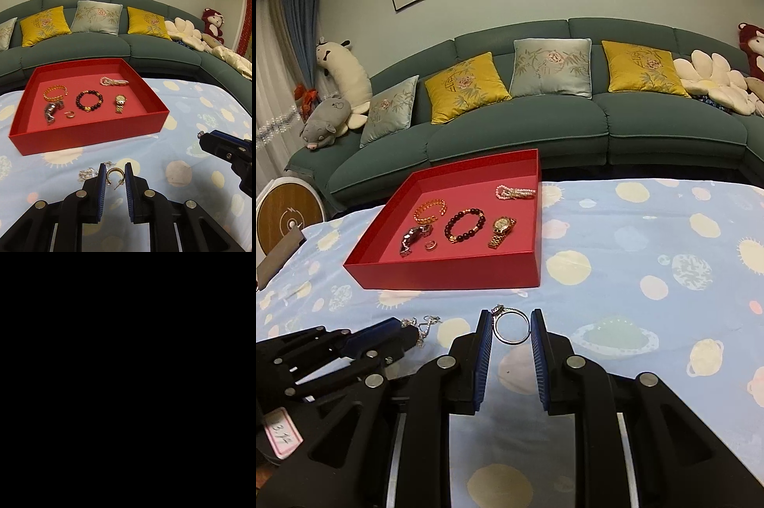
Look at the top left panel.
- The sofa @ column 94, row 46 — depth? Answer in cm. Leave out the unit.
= 71.7
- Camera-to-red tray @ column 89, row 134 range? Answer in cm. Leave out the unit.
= 18.0
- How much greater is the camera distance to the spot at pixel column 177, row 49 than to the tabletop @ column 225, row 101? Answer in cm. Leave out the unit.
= 51.3
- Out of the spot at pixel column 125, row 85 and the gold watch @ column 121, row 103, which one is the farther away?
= spot at pixel column 125, row 85
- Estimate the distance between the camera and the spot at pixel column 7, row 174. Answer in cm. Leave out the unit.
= 13.5
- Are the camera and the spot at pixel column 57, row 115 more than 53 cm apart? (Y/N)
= N
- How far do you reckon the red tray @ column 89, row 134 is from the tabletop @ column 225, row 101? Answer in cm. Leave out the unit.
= 49.8
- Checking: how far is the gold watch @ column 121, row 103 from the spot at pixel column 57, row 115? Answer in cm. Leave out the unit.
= 12.7
